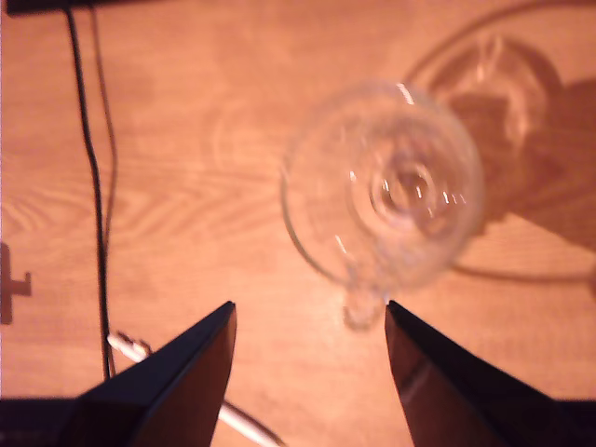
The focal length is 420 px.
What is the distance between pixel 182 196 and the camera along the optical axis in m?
0.29

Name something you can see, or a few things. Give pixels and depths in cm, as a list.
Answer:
- pen (130, 346): 31.3 cm

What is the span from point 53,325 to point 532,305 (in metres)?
0.35

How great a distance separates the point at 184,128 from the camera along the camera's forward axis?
0.29 metres

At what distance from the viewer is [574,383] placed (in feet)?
0.71

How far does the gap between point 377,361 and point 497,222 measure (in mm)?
106

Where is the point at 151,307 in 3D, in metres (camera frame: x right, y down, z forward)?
(-0.111, 0.062, 0.311)

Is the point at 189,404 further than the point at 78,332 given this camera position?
No

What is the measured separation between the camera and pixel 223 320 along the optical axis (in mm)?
115

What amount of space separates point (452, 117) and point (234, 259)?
0.525 ft

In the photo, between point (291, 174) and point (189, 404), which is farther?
point (291, 174)

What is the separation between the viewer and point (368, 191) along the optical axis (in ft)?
0.82

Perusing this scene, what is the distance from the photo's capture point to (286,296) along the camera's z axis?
272 mm

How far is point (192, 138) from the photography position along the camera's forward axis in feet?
0.95

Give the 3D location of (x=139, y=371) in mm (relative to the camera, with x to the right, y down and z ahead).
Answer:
(-34, 31, 89)

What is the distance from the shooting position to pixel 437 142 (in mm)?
234

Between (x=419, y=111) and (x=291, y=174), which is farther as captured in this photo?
(x=291, y=174)

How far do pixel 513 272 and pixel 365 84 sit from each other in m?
0.13
